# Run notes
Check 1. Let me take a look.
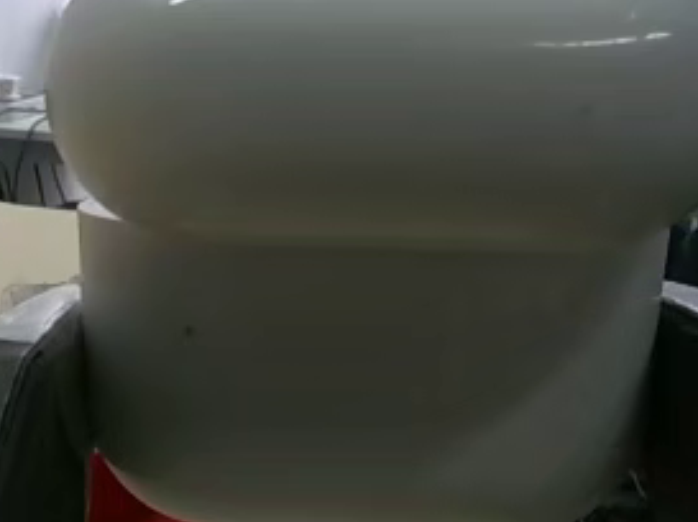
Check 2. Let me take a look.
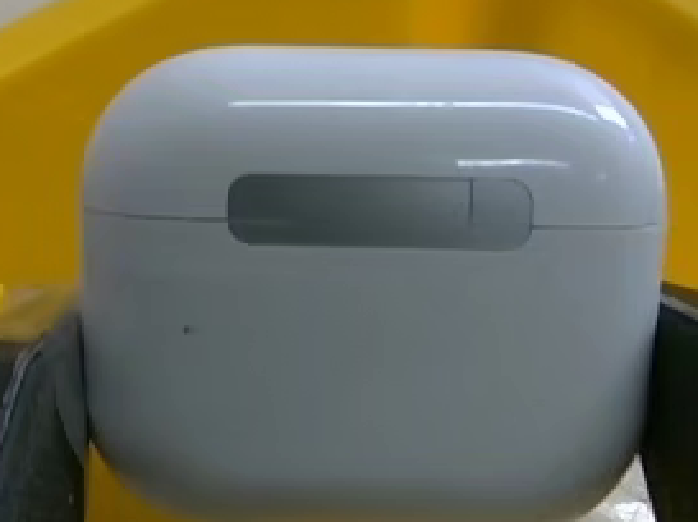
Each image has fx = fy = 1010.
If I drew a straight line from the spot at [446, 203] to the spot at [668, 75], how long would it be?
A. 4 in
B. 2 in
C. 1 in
A.
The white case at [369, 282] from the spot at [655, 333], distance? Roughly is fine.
1 in.
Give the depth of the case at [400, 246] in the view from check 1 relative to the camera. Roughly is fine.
3 in.
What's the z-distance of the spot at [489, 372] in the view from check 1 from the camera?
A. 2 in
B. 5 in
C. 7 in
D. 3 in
D.
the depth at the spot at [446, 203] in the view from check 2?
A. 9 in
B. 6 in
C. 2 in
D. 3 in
D.
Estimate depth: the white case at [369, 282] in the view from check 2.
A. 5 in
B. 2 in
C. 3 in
C.
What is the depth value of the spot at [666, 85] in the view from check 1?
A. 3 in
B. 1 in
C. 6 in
A.
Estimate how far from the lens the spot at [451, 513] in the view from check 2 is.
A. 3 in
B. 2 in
A.
